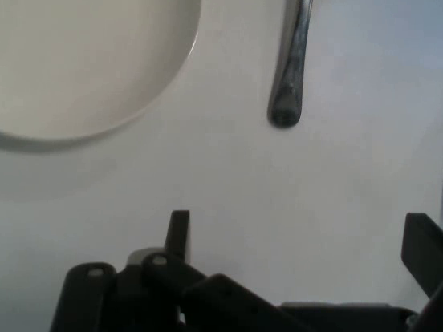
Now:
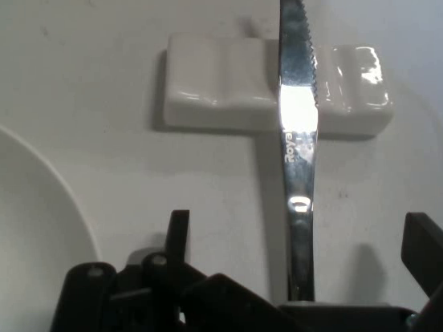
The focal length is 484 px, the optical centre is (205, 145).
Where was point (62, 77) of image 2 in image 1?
out of view
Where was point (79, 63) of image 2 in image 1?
out of view
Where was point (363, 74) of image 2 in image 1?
out of view
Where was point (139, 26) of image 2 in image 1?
out of view
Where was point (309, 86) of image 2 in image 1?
out of view
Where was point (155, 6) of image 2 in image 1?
out of view
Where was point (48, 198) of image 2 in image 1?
out of view
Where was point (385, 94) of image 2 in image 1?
out of view
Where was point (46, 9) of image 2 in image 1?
out of view
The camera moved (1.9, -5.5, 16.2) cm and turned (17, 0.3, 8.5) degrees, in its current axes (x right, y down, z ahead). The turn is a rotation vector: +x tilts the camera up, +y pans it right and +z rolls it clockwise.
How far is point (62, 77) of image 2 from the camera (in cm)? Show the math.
Match in image 1: out of view, so can't triangulate
Estimated depth ≈ 22.8 cm
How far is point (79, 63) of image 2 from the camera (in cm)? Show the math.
Match in image 1: out of view, so can't triangulate
Estimated depth ≈ 23.2 cm
